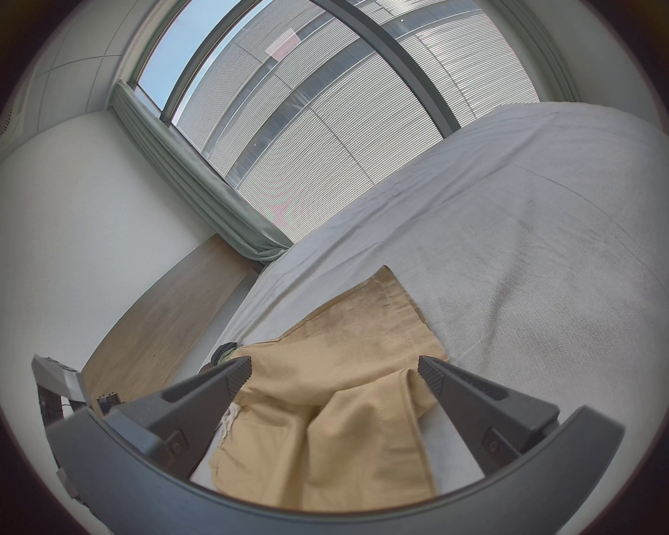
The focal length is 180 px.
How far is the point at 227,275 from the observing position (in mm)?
1149

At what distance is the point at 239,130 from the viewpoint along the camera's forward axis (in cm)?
95.4

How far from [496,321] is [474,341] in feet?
0.10

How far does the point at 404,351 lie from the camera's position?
0.15 m

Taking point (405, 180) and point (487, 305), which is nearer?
point (487, 305)

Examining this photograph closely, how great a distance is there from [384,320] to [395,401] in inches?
5.15

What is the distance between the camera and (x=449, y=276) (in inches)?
8.33

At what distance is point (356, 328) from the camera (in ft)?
0.84

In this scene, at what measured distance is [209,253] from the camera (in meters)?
1.11

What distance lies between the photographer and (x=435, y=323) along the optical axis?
0.18 meters

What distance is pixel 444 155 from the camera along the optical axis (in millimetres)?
541

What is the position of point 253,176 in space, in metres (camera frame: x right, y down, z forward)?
(-0.571, -0.644, 1.132)

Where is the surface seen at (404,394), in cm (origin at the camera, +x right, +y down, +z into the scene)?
(4.8, 8.8, 10.5)

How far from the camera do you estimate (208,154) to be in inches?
41.28

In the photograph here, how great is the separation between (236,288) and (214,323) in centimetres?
29.8

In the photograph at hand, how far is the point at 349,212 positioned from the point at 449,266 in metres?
0.70

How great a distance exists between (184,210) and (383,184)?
1427 millimetres

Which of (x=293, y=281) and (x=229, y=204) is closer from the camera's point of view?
(x=293, y=281)

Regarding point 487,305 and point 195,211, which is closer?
point 487,305

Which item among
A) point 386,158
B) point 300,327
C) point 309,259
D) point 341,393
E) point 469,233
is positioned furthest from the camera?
point 386,158

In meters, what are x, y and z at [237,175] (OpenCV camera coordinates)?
(-0.709, -0.675, 1.130)

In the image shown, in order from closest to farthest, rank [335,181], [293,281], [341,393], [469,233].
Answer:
[341,393]
[469,233]
[293,281]
[335,181]
